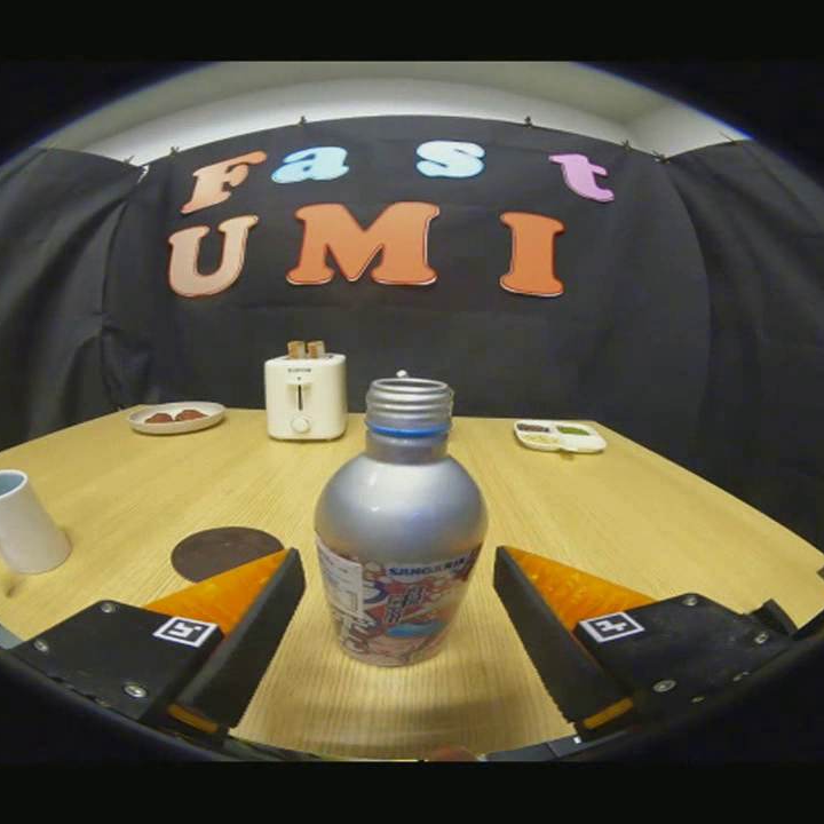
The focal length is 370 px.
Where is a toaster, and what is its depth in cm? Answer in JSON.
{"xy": [303, 395], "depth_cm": 61.8}
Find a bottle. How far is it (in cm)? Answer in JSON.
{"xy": [399, 538], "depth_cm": 12.6}
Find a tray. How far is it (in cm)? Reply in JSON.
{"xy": [560, 437], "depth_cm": 60.3}
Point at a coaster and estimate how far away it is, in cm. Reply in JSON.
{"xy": [224, 549], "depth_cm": 28.1}
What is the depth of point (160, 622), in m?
0.069
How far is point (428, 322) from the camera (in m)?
0.857
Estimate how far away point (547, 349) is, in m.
0.836
